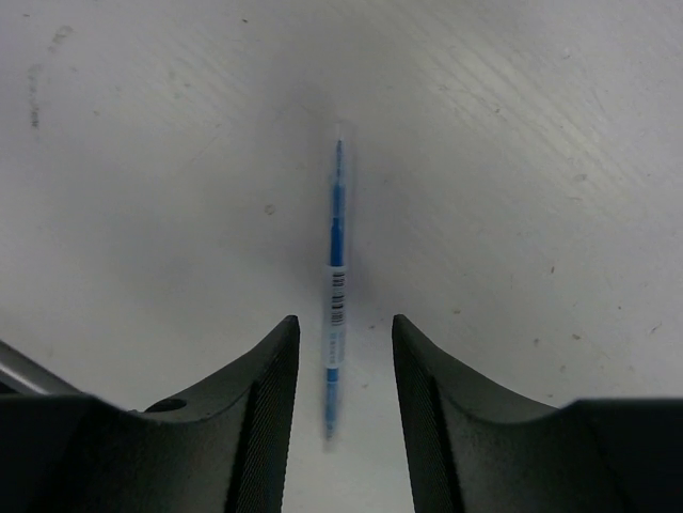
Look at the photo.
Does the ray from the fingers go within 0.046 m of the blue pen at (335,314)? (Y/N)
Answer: Y
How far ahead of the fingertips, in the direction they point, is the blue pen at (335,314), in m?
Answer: 0.015
